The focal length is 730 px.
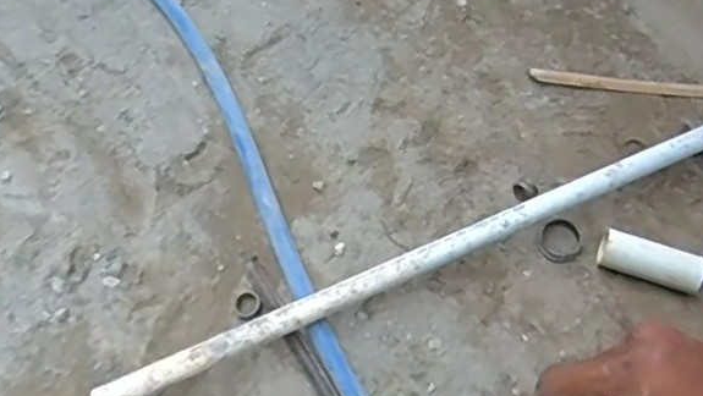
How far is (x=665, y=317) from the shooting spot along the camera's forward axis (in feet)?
1.94

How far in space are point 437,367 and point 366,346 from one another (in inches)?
2.32

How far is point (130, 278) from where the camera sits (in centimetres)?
63.2

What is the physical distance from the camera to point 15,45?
2.369 ft

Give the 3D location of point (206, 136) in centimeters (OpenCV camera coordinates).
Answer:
(-13.1, -5.7, 68.1)

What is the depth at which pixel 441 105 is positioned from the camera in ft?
2.21

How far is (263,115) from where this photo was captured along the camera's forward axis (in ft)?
2.24

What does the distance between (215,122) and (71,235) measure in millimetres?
154

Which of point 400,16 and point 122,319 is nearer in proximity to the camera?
point 122,319

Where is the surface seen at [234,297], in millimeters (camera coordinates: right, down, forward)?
(-94, 80, 619)

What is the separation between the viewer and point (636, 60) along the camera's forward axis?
0.68 meters

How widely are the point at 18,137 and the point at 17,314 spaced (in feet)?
0.53

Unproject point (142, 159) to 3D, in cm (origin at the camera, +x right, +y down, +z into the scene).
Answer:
(-18.4, -3.6, 67.0)

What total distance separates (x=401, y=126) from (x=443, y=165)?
5.4 cm

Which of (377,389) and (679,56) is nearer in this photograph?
(377,389)

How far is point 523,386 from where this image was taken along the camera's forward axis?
58.0cm

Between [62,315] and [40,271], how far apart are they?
0.04 meters

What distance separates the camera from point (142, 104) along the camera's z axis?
0.70 m

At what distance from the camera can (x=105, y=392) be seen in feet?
1.85

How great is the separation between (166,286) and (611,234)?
370 millimetres
